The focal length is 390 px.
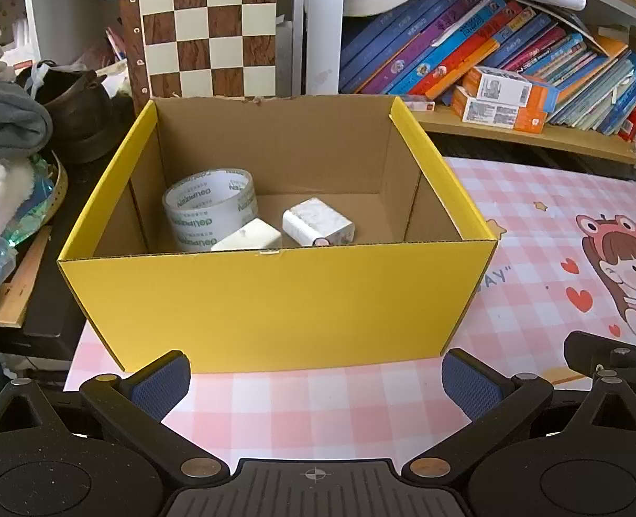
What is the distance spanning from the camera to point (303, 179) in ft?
1.313

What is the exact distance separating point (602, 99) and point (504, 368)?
58.0cm

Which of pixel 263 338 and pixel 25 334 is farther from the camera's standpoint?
pixel 25 334

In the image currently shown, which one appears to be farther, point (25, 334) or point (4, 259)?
point (25, 334)

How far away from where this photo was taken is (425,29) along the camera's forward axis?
465mm

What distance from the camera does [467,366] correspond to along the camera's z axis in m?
0.116

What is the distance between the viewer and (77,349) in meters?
0.261

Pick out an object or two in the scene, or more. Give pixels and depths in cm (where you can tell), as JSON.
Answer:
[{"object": "yellow box", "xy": [275, 306], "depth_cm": 21.2}, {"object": "tape roll", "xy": [210, 206]}]

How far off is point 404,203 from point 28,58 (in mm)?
613

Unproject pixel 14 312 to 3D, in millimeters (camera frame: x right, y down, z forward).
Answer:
(-263, 47, 261)

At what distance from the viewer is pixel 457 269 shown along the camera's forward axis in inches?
8.19

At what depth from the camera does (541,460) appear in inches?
2.15

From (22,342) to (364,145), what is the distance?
37.4cm

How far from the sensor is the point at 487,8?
43.7 cm

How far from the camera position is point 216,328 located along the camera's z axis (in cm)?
22.2

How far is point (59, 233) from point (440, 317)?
338 mm

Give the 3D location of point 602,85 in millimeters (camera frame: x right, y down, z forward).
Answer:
(503, -306, 504)

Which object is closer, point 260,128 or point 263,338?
point 263,338
